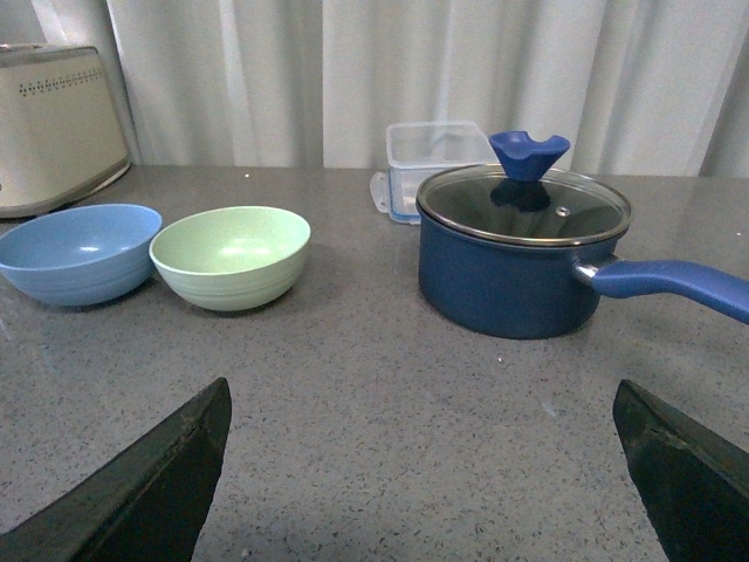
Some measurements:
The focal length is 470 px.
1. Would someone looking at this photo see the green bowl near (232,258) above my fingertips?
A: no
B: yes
B: yes
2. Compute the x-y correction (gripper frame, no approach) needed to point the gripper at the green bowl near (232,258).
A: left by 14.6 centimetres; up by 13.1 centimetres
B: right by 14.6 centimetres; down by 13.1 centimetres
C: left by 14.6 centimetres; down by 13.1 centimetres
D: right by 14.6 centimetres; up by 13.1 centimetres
C: left by 14.6 centimetres; down by 13.1 centimetres
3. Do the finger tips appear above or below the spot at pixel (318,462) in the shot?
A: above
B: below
A: above
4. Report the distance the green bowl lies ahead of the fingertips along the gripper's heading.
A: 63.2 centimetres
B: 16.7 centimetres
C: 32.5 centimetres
C: 32.5 centimetres
